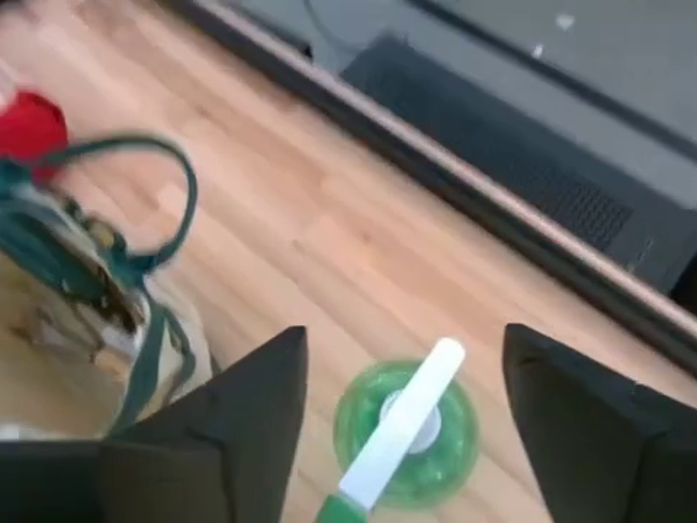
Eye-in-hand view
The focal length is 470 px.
In this photo, of pixel (638, 39) and pixel (61, 390), the more distant one is pixel (638, 39).
The estimated distance from pixel (286, 132) to pixel (35, 228) is 22 centimetres.
Measured from the camera, pixel (286, 132) is 43 centimetres away.
Pixel (35, 228) appears at a camera distance of 29 centimetres.
From where the picture was taken, pixel (526, 58) is about 155 centimetres away.
The range from the camera to pixel (552, 67) is 152 centimetres.
Pixel (487, 124) is at a depth of 62 centimetres.
